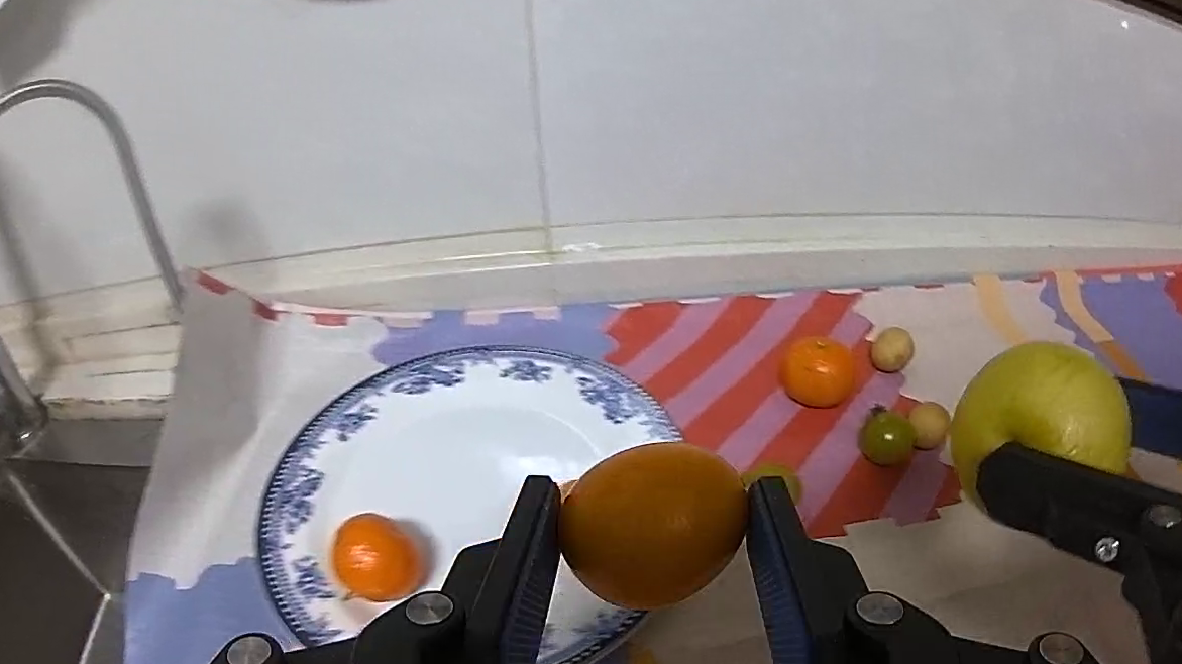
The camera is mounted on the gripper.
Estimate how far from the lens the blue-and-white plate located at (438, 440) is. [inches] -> The camera is 13 inches from the blue-and-white plate located at (438, 440).
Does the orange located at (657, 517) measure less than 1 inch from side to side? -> No.
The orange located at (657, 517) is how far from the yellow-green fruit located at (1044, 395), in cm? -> Close to 10 centimetres.
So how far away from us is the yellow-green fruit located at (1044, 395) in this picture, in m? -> Looks like 0.13 metres.
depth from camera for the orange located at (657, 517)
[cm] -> Close to 11 centimetres.
